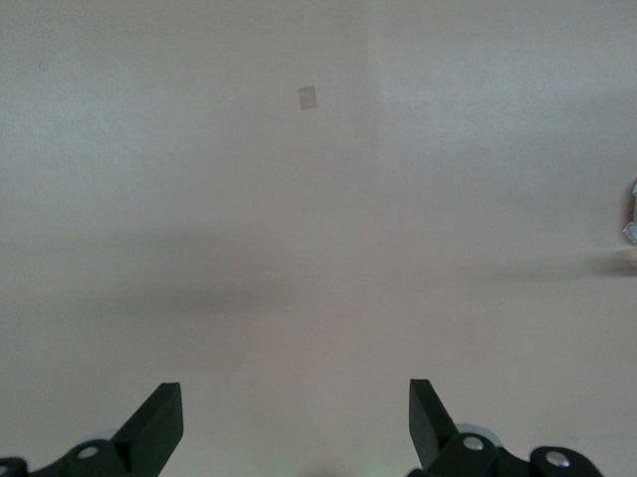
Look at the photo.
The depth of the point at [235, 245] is 58.6 centimeters.
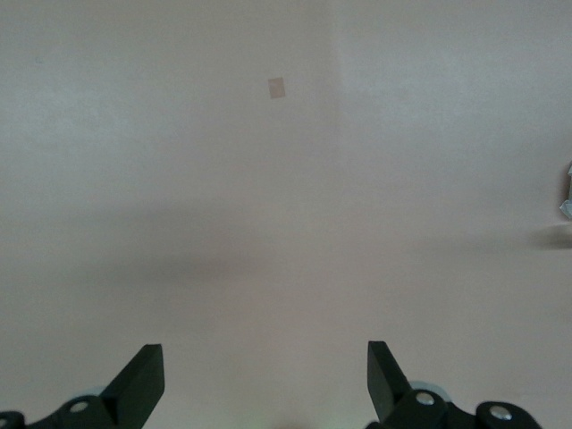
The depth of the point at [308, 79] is 53.7 centimeters.
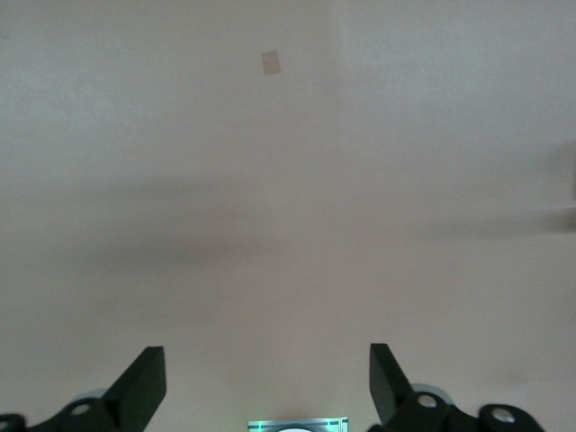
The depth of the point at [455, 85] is 50.0 centimeters.
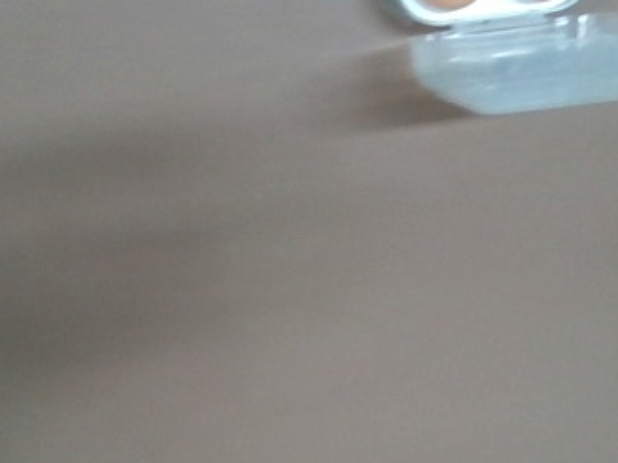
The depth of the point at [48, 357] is 44.2 centimeters.
